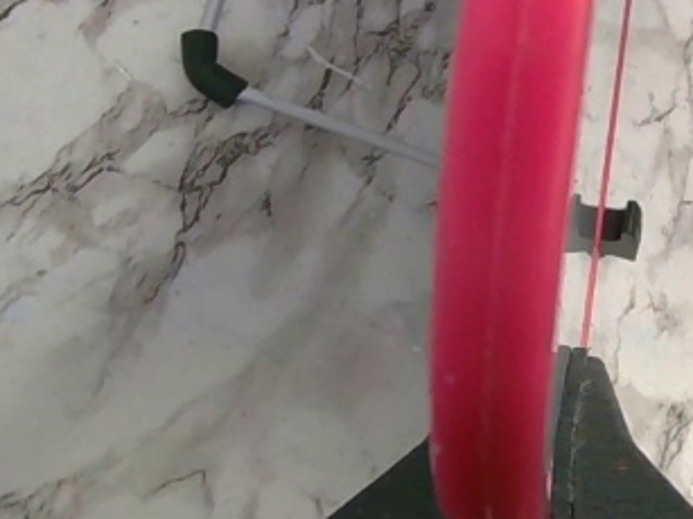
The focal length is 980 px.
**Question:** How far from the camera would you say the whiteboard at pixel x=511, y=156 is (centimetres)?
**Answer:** It's about 6.1 centimetres away.

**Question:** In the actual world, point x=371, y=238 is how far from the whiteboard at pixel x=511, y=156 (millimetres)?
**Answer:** Roughly 272 millimetres in a straight line.

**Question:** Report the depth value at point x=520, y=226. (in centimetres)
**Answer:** Estimated at 6.1 centimetres.

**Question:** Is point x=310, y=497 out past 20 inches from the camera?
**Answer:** Nope.

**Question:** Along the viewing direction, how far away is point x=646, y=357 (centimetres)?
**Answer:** 37.3 centimetres or so.

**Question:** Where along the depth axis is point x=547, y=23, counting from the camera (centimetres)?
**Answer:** Its depth is about 6.0 centimetres.

